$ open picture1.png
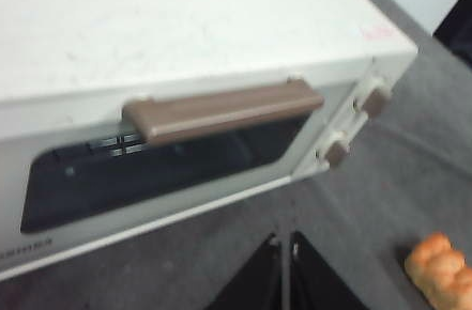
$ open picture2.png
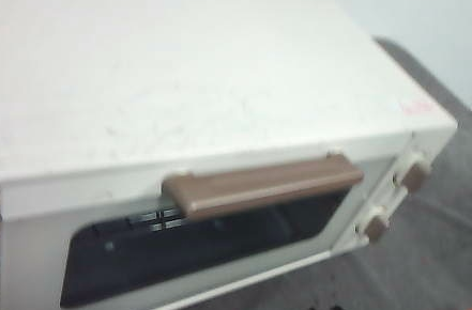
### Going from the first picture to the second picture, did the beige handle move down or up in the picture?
down

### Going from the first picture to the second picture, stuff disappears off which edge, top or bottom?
bottom

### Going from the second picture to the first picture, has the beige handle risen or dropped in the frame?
risen

